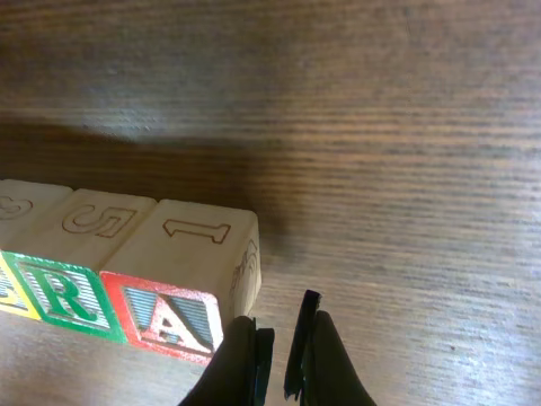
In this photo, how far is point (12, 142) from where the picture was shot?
0.361ft

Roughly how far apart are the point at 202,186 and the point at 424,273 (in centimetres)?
6.4

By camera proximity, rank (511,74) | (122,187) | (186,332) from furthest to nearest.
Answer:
1. (122,187)
2. (186,332)
3. (511,74)

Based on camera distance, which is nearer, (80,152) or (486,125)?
(486,125)

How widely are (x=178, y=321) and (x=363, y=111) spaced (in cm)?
6.4

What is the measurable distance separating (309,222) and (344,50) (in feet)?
0.15

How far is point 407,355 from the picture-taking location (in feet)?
0.39

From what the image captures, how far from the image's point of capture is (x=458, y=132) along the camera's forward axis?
75mm

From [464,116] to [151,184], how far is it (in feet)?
0.27

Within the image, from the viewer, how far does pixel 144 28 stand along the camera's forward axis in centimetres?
7.9

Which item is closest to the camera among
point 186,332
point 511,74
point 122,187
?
point 511,74

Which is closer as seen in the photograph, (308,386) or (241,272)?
(308,386)

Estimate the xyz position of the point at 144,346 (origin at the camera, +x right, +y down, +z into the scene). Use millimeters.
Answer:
(-34, 39, 97)

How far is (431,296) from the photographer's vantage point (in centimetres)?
10.2

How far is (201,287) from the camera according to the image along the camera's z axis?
0.262 feet

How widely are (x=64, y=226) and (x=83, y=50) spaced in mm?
46

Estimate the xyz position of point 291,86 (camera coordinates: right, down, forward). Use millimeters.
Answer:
(4, -25, 79)

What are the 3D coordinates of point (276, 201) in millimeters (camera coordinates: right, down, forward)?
(2, 0, 97)

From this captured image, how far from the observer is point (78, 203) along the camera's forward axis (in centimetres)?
10.5

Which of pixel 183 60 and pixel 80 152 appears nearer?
pixel 183 60

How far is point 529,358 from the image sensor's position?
106 mm

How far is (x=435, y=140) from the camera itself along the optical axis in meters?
0.08

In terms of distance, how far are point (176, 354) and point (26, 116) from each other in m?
0.08
